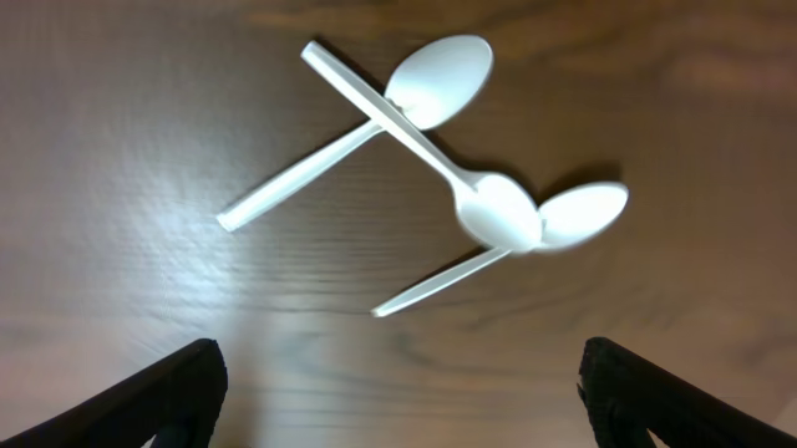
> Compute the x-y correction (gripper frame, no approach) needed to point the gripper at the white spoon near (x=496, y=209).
0.060 meters right and 0.023 meters down.
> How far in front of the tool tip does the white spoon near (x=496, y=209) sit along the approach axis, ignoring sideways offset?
Around 0.152 meters.
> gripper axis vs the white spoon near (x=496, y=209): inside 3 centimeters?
No.
